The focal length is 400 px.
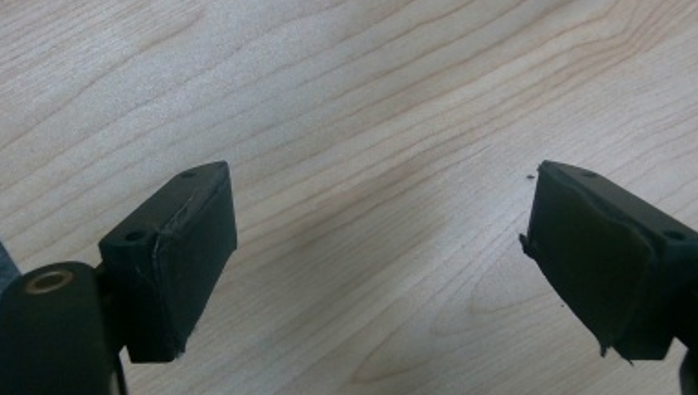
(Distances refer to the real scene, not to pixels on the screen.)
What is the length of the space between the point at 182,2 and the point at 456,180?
0.107 meters

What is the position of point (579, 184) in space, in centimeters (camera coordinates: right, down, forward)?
(5.2, -0.3, 8.8)

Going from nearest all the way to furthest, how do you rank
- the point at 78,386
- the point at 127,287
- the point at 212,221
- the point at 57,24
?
the point at 78,386, the point at 127,287, the point at 212,221, the point at 57,24

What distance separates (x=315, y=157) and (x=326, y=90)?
0.88 inches

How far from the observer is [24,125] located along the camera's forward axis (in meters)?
0.126

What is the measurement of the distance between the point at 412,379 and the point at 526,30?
126 mm

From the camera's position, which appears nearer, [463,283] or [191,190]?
[191,190]

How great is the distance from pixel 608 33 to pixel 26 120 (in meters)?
0.197

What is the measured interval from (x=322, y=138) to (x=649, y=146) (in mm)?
117

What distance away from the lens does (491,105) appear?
13.6cm

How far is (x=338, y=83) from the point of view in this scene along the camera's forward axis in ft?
0.435

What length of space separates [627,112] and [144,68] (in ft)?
0.544

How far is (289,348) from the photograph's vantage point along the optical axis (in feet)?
0.425

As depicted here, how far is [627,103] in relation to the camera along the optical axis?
140 mm

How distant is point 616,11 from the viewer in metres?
0.140

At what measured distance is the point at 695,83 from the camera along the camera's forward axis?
0.142 m

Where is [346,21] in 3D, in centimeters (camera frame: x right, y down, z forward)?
(-0.1, -5.9, 13.3)

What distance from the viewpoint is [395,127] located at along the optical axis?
134 mm

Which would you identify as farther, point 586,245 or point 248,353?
point 248,353

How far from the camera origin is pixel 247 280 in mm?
129

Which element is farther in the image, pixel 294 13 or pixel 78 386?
pixel 294 13

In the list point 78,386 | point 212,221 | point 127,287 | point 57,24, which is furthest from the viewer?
point 57,24

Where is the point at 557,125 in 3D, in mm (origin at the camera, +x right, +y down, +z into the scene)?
(73, -25, 137)
